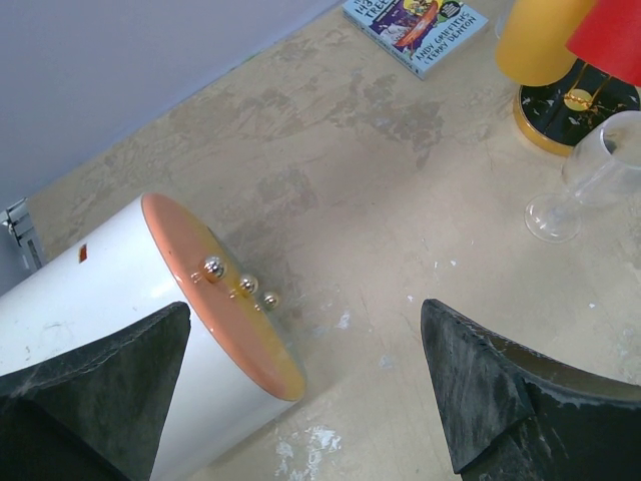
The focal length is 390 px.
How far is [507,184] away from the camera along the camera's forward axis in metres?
0.519

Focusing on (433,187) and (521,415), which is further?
(433,187)

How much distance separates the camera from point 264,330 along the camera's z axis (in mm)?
364

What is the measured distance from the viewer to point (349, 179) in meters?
0.554

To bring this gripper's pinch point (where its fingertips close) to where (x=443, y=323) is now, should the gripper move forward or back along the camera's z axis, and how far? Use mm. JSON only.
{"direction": "back", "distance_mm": 26}

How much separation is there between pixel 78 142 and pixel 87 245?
1.340 ft

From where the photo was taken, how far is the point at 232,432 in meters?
0.306

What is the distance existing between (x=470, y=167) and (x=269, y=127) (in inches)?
11.92

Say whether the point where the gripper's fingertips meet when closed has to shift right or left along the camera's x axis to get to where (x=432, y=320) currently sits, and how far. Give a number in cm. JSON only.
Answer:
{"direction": "right", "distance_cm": 4.5}

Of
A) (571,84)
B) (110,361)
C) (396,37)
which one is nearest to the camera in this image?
(110,361)

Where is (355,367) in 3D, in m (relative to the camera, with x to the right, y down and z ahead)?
(0.036, 0.149, 0.471)

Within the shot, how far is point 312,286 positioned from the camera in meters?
0.511

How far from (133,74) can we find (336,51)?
316 mm

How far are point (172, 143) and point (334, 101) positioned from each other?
264 millimetres

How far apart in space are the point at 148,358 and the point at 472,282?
1.445ft

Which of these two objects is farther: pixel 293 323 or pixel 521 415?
pixel 293 323

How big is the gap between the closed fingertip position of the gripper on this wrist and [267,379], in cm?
16.1

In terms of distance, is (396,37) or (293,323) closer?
(293,323)

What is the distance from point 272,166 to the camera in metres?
0.579

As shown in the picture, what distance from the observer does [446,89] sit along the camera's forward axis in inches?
22.86

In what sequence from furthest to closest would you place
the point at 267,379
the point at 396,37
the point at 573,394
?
the point at 396,37, the point at 267,379, the point at 573,394

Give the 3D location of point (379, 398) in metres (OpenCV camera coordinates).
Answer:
(0.063, 0.181, 0.456)

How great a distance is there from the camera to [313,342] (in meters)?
0.487

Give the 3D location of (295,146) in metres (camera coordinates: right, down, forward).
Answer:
(-0.044, -0.146, 0.585)

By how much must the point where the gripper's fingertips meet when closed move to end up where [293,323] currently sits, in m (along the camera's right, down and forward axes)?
(-0.032, 0.076, 0.350)

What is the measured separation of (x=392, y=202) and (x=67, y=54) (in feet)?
1.560

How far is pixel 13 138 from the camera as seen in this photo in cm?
55.2
